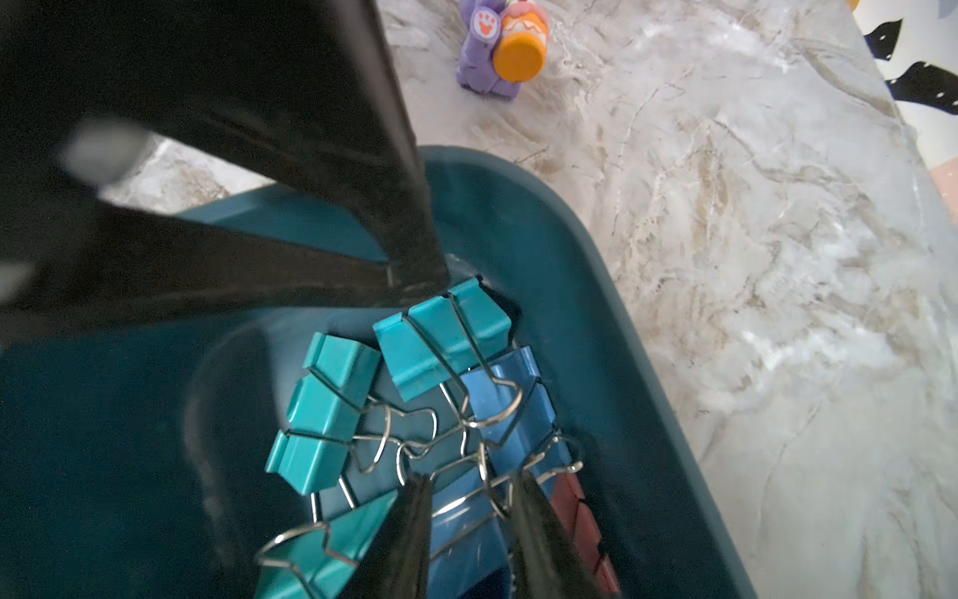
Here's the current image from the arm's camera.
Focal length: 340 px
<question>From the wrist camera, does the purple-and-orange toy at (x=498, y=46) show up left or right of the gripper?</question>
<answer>right</answer>
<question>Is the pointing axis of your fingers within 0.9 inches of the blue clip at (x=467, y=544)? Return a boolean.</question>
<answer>false</answer>
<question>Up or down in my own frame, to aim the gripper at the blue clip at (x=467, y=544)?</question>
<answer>down</answer>
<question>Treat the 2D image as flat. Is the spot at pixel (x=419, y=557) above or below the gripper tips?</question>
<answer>below</answer>
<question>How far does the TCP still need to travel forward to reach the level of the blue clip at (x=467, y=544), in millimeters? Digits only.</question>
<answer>11</answer>
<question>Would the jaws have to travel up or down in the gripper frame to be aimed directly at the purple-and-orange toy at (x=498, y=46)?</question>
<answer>up</answer>
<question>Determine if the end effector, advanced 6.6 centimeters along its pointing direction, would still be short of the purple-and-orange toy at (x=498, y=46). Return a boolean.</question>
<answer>true</answer>
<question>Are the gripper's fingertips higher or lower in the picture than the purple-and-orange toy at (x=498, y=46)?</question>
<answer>lower</answer>
